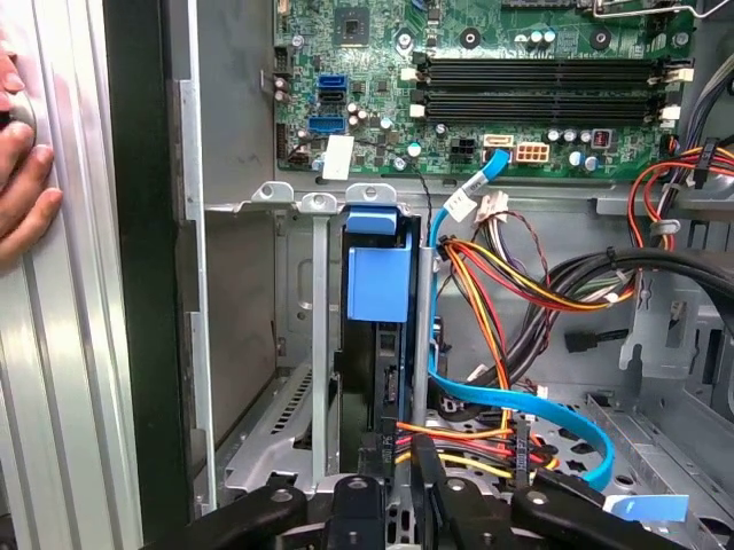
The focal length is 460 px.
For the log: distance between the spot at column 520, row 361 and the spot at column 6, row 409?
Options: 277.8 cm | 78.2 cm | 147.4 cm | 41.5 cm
41.5 cm
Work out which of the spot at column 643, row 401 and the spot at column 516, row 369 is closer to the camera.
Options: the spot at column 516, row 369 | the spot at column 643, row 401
the spot at column 516, row 369
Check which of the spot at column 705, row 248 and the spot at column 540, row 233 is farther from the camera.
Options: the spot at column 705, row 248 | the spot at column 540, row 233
the spot at column 540, row 233
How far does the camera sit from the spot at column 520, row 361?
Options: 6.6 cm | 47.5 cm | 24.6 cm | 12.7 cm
24.6 cm
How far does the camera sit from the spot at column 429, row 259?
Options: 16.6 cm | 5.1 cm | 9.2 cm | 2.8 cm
16.6 cm
